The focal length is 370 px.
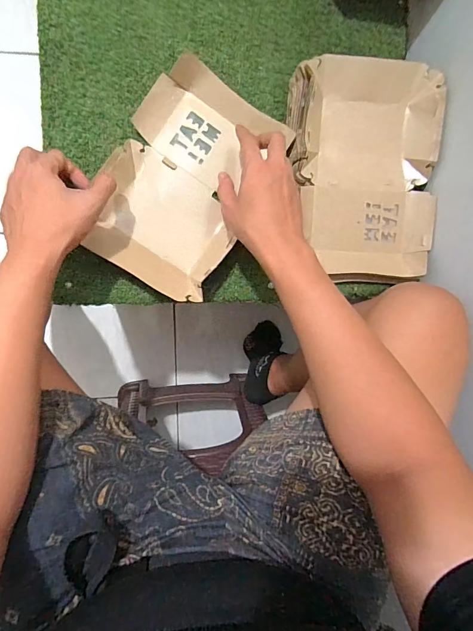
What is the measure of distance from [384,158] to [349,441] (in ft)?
1.361

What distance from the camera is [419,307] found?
0.417 meters

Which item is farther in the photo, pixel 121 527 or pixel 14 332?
pixel 121 527

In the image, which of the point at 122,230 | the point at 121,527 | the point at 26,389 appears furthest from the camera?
the point at 122,230

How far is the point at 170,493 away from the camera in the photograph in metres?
0.429

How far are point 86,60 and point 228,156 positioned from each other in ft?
0.723

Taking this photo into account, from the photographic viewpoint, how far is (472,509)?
29.6 centimetres

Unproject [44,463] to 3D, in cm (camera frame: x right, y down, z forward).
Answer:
(-19.0, 14.7, 37.1)

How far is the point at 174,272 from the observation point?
0.499m

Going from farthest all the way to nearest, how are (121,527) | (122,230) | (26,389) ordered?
1. (122,230)
2. (121,527)
3. (26,389)

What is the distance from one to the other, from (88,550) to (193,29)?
0.645 metres

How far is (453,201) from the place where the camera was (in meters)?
0.523

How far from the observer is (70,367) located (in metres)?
0.940

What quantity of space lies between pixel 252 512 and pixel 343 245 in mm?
380

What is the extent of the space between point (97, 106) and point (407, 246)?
0.480m

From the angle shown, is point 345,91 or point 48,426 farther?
point 345,91

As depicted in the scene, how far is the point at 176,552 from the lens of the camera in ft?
1.241

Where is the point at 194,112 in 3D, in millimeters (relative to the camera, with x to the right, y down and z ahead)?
(-57, -278, 514)

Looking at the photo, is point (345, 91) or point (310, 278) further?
point (345, 91)

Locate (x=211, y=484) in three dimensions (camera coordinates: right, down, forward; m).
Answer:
(-0.030, 0.201, 0.446)

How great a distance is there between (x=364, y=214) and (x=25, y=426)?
1.634ft

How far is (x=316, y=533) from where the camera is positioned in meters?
0.397

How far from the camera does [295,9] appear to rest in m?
0.541
